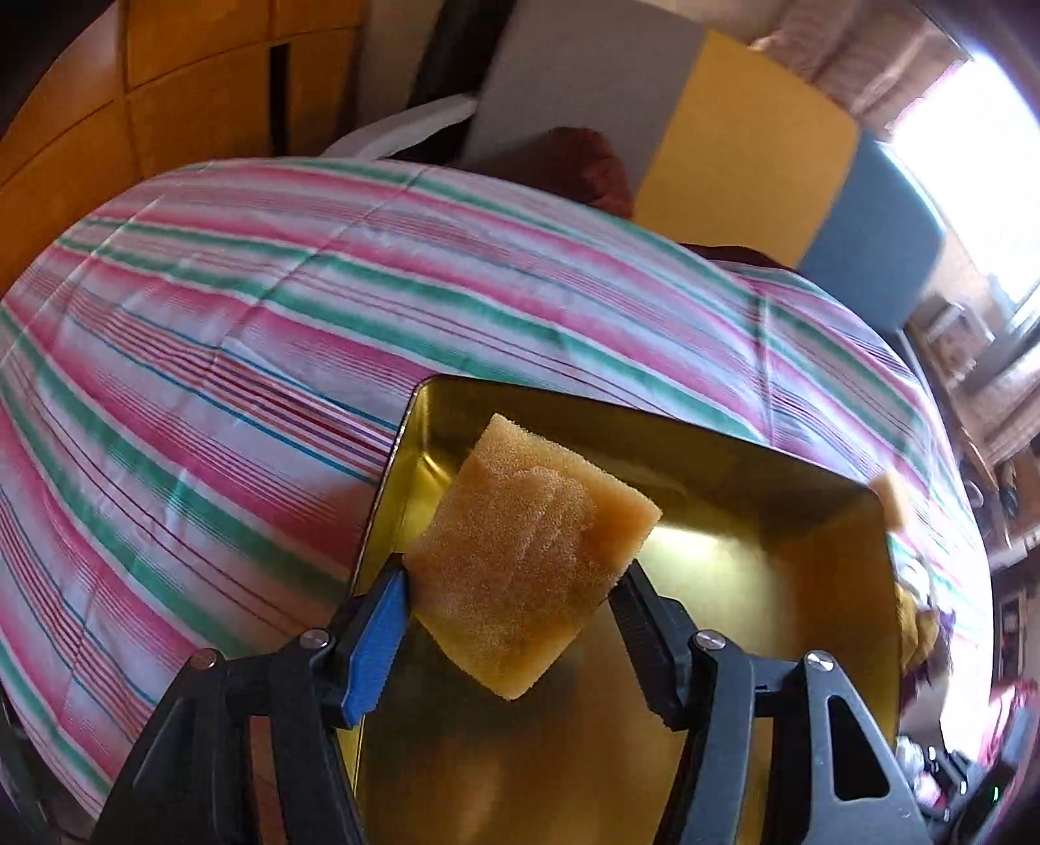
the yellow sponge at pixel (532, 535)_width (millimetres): 58
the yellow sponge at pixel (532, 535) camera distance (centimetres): 11.9
